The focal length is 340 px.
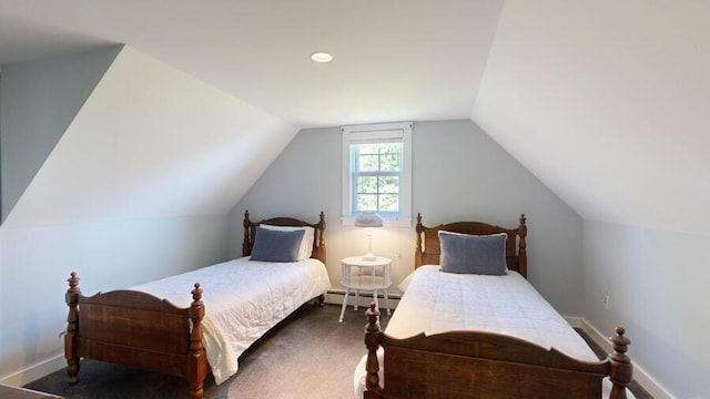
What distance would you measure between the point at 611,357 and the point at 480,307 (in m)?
0.93

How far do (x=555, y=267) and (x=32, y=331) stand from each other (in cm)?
456

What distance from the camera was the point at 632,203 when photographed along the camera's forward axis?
2.26m

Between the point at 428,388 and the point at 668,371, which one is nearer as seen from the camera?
the point at 428,388

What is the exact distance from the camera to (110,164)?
259cm

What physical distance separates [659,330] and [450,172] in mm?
2206

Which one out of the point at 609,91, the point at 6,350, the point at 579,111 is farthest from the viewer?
the point at 6,350

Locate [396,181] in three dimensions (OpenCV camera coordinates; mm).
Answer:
(506, -222, 4137)

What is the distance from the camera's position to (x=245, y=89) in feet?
9.07

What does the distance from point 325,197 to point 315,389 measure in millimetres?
2362

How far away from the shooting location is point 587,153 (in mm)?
2201

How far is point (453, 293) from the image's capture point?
2621 millimetres

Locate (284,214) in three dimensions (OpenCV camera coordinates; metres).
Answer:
(-0.92, 0.20, 4.44)

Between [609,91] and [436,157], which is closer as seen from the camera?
[609,91]

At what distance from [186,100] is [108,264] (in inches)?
65.6

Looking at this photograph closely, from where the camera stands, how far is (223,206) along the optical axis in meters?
4.45

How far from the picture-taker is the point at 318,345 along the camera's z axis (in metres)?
3.03

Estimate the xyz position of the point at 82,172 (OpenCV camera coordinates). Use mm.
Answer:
(-1974, -197, 2467)

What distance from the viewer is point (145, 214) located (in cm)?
339

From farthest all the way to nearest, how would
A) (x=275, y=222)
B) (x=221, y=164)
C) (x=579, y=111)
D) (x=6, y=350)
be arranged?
(x=275, y=222)
(x=221, y=164)
(x=6, y=350)
(x=579, y=111)

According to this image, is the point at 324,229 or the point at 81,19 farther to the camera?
the point at 324,229

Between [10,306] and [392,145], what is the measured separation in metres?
3.63

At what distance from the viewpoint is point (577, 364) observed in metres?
1.39
